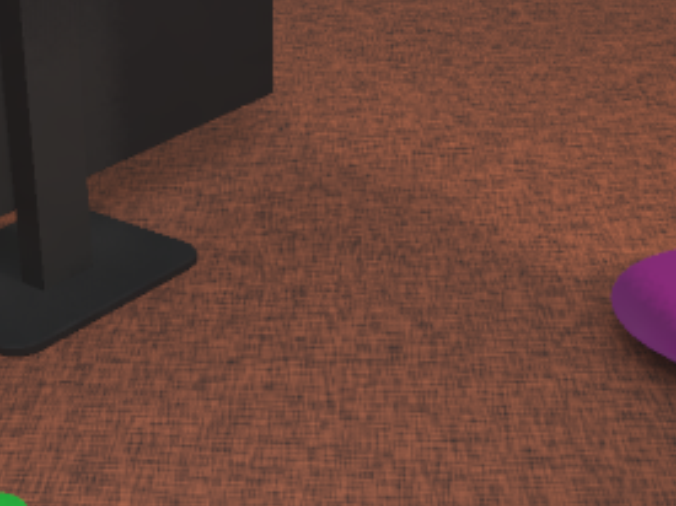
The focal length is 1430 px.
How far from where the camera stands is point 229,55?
1265mm

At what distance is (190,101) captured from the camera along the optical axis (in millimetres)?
1235

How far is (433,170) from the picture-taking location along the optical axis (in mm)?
1359

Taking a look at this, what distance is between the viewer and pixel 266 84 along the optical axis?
1322 millimetres

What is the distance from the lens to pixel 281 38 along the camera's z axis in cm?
172.1
